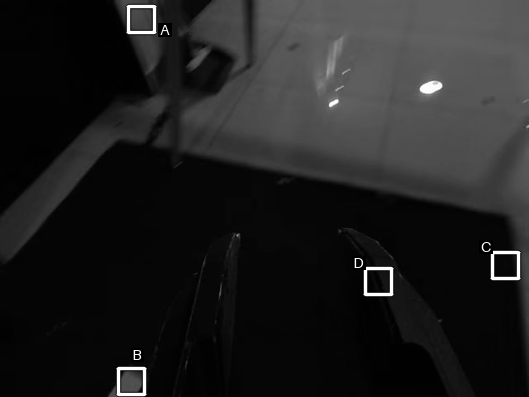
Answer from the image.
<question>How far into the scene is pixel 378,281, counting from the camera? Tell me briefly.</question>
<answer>Somewhere near 83 mm.</answer>
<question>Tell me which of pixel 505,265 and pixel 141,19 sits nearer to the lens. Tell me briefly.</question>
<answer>That's pixel 505,265.</answer>
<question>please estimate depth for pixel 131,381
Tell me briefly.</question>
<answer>The camera is 725 mm from pixel 131,381.</answer>
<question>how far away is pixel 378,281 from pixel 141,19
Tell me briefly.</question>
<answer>1365 mm</answer>
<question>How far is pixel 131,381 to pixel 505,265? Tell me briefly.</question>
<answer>Somewhere around 900 mm.</answer>
